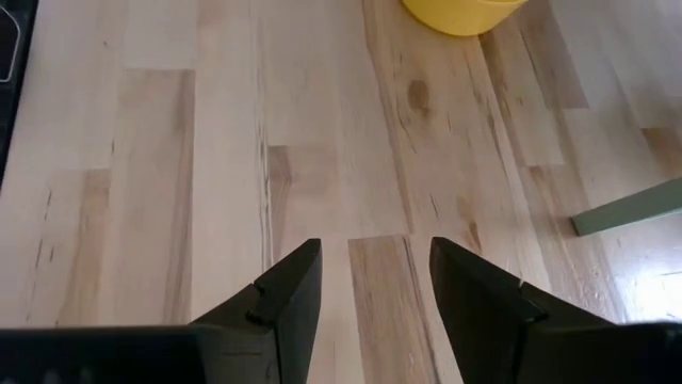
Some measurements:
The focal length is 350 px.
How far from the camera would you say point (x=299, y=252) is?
9.4 centimeters.
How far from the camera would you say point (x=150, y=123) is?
21.3 centimeters.
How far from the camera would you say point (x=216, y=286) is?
18.8 centimeters.
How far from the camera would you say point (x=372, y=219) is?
21.8 centimeters.
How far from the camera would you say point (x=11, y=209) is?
18.2 centimeters.
